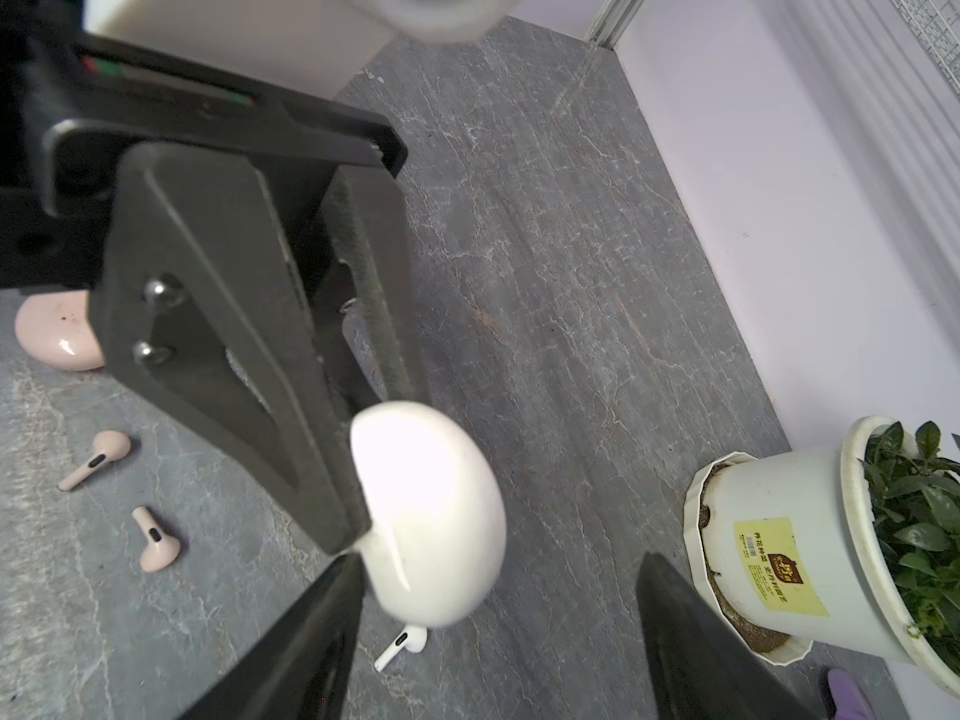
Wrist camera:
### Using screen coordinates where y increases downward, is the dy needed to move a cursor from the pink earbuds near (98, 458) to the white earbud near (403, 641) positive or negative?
positive

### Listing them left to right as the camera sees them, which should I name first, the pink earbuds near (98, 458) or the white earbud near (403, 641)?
the pink earbuds

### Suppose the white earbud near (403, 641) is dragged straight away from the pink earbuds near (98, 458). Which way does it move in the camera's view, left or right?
right

